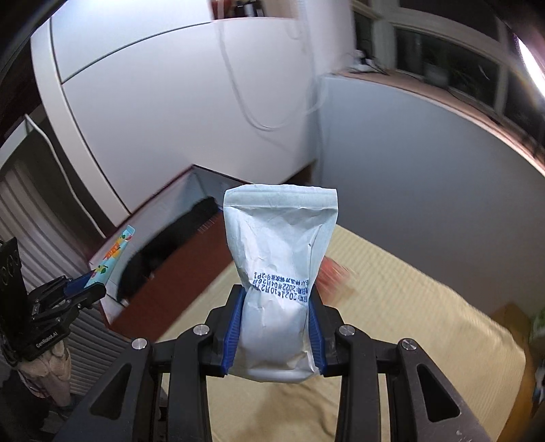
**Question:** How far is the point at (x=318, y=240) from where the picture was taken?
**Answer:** It's 0.119m away.

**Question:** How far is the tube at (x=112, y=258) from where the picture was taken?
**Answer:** It's 0.188m away.

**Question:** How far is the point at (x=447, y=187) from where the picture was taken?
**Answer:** It's 0.418m away.

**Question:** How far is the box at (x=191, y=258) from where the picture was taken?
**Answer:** It's 0.275m away.

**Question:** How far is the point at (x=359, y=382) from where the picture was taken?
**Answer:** It's 0.048m away.

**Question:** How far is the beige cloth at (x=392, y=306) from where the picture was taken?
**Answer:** It's 0.257m away.

